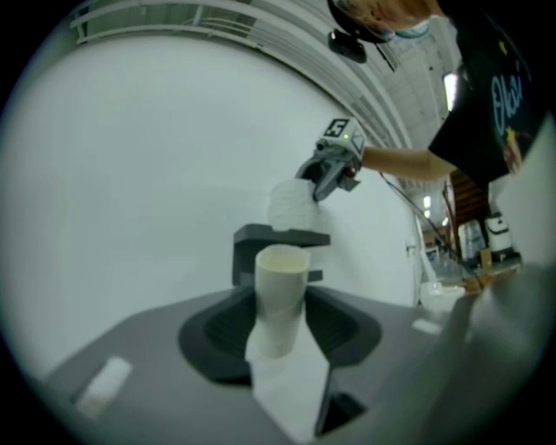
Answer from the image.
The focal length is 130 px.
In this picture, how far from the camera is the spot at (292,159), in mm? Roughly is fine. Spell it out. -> three hundred eighty millimetres
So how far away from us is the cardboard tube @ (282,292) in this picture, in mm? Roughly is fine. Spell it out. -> seventy-eight millimetres
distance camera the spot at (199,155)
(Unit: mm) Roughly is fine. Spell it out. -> two hundred forty-three millimetres
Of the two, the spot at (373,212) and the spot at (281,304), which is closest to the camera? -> the spot at (281,304)
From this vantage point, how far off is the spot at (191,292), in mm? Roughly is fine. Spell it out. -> one hundred eighty-three millimetres
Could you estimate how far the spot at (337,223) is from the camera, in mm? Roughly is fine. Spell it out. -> four hundred ten millimetres
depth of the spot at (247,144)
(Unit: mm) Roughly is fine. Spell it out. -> three hundred eleven millimetres
